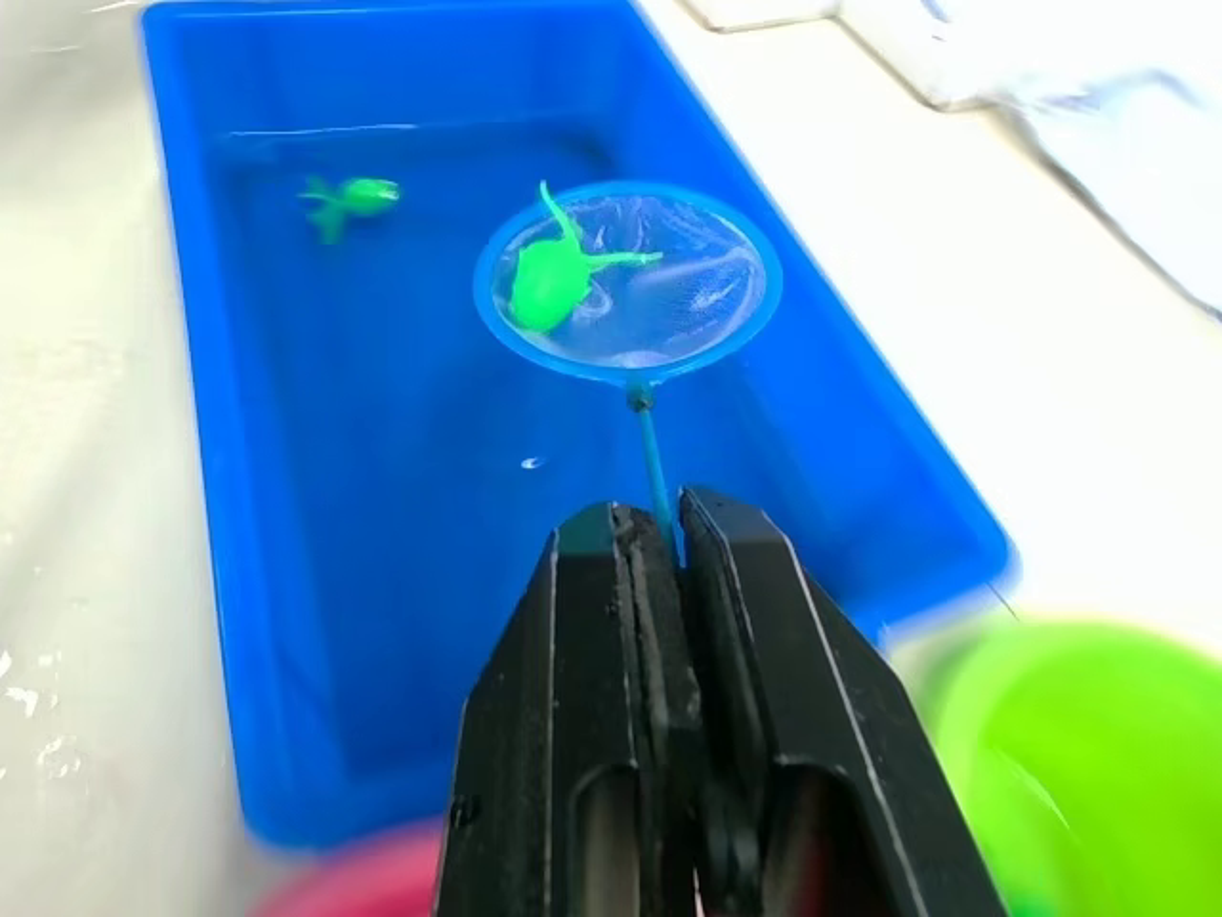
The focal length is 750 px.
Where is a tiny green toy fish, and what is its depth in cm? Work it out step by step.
Position in the image: (363, 195)
Opposite edges: (309, 219), (374, 178)
Size in pixels = sqrt((374 - 309)**2 + (219 - 178)**2) = 77 px
Actual size ~ 3.1 cm
Distance from the camera = focal length * actual size / size in pixels = 750 * 3.1 / 77 = 30.2 cm
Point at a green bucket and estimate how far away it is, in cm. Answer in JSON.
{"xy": [1075, 734], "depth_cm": 21.2}
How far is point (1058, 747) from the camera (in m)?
0.215
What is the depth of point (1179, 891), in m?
0.200
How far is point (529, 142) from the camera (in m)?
0.338
